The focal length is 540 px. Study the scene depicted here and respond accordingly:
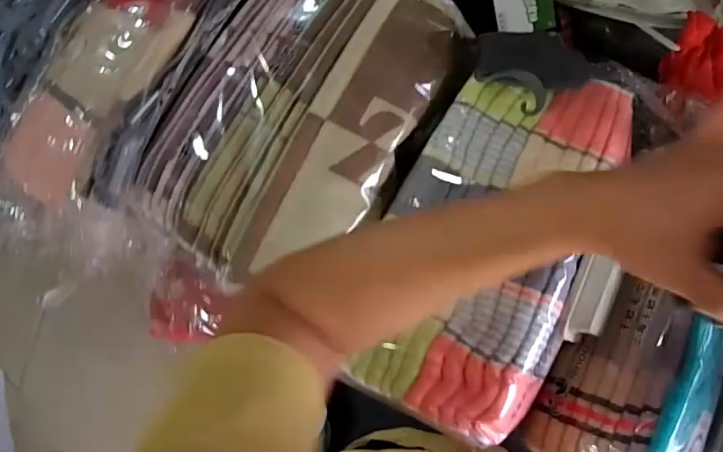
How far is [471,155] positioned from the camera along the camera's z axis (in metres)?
0.467

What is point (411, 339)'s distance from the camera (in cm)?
43.8

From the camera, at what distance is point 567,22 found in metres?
0.607

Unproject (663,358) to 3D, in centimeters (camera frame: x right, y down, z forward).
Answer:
(27.1, 13.4, 44.0)

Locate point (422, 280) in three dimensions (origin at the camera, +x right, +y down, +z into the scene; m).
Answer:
(0.034, 0.031, 0.304)

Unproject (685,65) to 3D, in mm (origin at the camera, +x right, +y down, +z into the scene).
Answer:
(375, -187, 530)

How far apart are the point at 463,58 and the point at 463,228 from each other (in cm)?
27.5

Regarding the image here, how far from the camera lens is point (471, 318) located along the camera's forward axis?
0.434 meters

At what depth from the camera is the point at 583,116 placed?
1.470ft

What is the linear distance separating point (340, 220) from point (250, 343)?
0.211m

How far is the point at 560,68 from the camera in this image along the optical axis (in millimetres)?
432

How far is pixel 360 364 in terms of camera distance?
1.441 feet

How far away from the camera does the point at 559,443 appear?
0.478m

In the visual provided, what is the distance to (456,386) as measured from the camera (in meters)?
0.419
